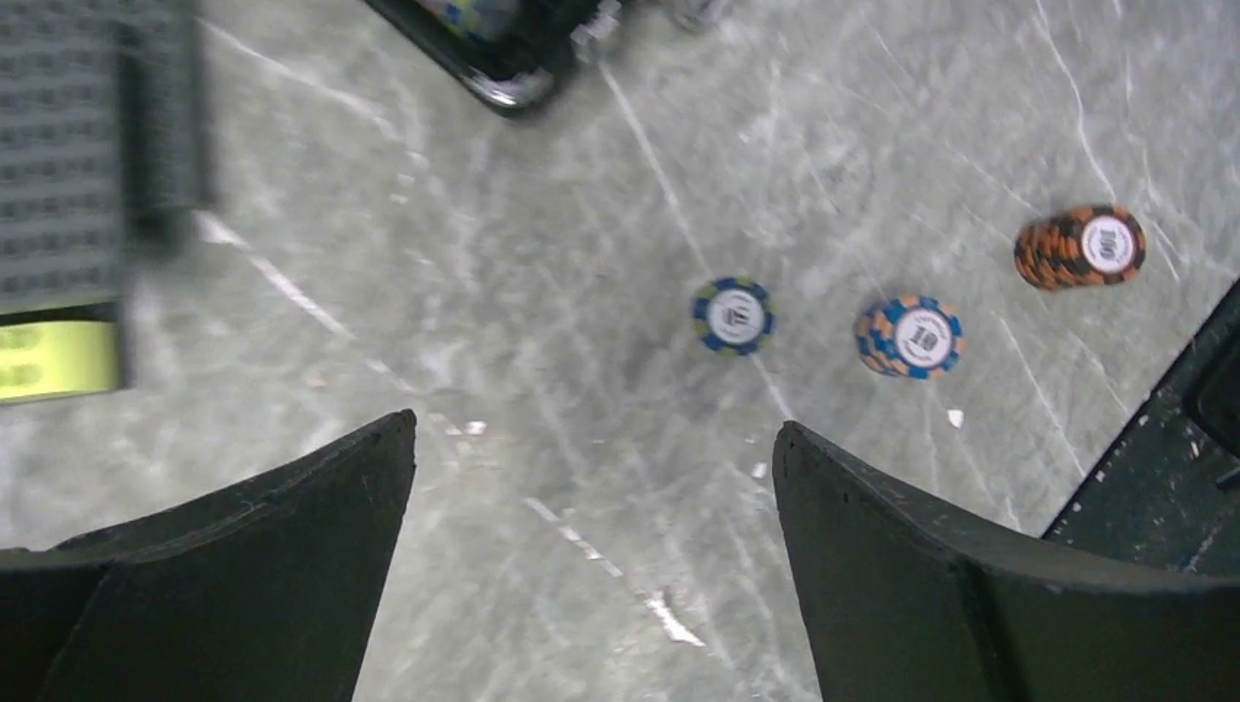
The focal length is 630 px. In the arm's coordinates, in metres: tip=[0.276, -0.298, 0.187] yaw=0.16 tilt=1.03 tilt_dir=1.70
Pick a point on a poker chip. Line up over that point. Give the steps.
Poker chip: pixel (734, 307)
Going straight down, the gripper lands at: (587, 438)
Error right in the image: about 0.072 m
Error up in the image: about 0.065 m
Image right, in the arm's axes = (cos(yaw), sin(yaw)) = (cos(0.16), sin(0.16)) = (0.987, 0.159)
Image up, in the arm's axes = (-sin(yaw), cos(yaw)) = (-0.159, 0.987)
Move = error right * image right + error up * image up = 0.072 * (0.987, 0.159) + 0.065 * (-0.159, 0.987) = (0.061, 0.076) m
New position = tip + move = (0.276, -0.298) + (0.061, 0.076) = (0.337, -0.222) m
Distance to move = sqrt(0.061^2 + 0.076^2) = 0.097 m
Lined up already (within 0.02 m)? 0.097 >= 0.02, so no
